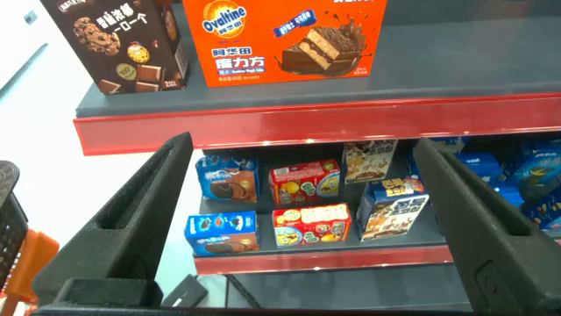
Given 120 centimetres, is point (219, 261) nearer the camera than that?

yes

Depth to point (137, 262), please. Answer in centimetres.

Looks like 8.2 centimetres.

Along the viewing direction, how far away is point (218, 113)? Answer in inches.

I'd say 10.8 inches.

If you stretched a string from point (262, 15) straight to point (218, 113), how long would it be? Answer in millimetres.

They're about 95 millimetres apart.

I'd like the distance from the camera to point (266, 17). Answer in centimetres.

It's 23.7 centimetres away.

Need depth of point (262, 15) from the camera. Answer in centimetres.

23.6 centimetres, roughly.

